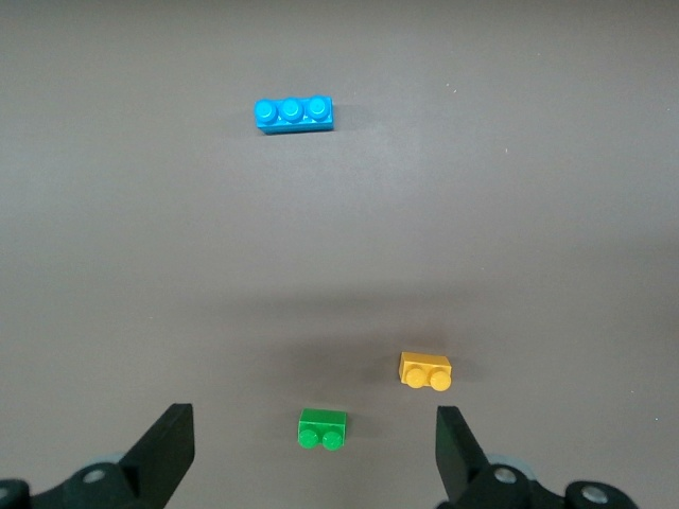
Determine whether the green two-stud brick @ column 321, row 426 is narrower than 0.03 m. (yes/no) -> no
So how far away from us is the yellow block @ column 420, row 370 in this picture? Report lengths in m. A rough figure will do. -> around 0.53 m
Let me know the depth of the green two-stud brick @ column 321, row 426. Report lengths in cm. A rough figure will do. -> around 55 cm
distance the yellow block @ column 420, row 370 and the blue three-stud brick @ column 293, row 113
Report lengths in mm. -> around 353 mm
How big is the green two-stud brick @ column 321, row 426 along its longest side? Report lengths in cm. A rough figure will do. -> around 6 cm
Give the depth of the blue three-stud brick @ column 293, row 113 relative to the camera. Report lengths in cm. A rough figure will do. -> around 48 cm
